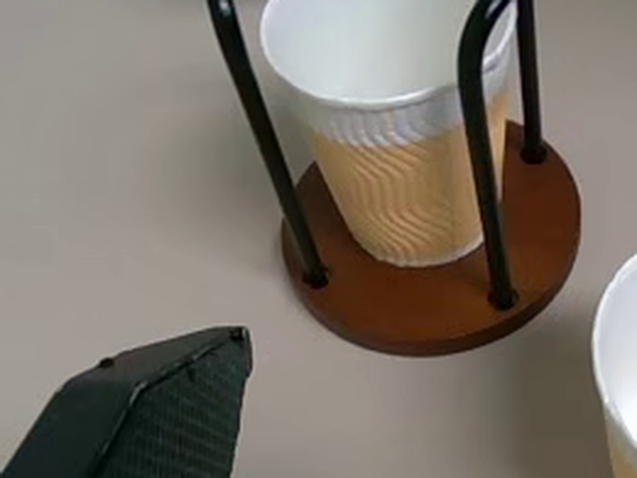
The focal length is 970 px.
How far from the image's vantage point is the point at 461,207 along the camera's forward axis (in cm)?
28.7

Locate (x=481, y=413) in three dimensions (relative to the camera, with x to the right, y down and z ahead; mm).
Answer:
(50, 54, 291)

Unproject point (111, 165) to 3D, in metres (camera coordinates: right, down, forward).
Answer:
(-0.077, -0.027, 0.383)

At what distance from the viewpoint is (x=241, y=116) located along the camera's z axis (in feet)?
1.26

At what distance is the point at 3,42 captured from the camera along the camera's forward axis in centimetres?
44.2

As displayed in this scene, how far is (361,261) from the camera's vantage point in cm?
32.0

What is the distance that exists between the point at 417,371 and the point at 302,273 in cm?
5.0

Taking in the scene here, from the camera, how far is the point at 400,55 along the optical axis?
297 millimetres

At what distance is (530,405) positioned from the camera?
0.29 metres

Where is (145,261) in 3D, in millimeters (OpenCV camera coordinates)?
(-59, 8, 351)

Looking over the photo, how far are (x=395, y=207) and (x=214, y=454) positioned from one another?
7.59 inches

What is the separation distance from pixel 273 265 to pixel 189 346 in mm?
243

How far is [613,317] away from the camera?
0.713 feet

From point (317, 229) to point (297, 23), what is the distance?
75 millimetres

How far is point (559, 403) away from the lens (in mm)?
288

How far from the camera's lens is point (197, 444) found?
9.2cm

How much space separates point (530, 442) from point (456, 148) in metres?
0.09

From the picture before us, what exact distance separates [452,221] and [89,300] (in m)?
0.13
